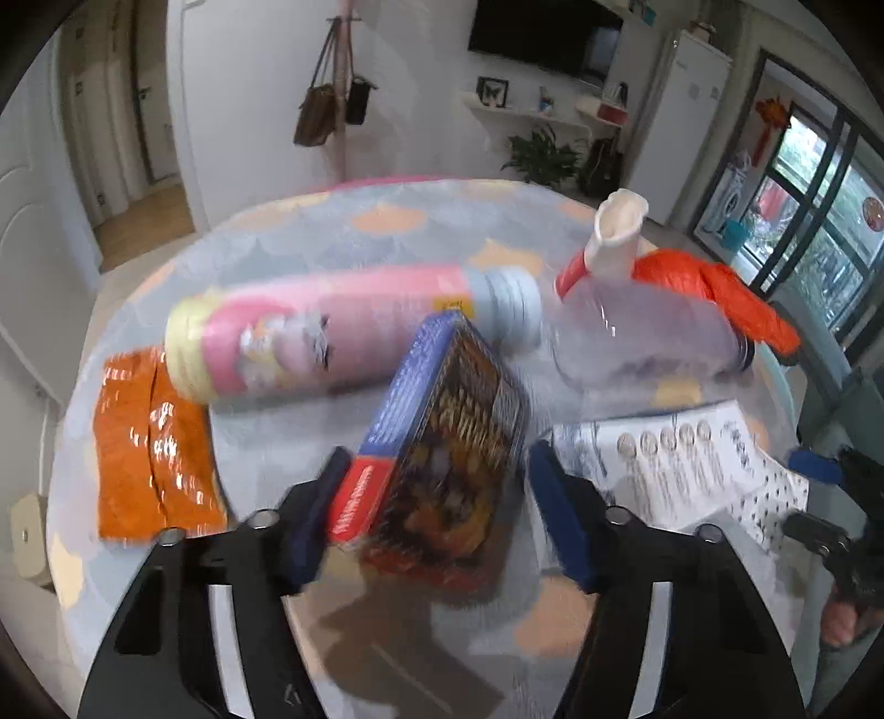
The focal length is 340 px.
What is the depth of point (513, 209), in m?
0.266
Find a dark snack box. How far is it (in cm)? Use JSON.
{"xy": [421, 490], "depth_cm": 8.5}
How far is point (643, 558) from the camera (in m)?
0.058
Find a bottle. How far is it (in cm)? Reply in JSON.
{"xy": [311, 333], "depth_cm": 11.3}
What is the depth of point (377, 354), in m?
0.122
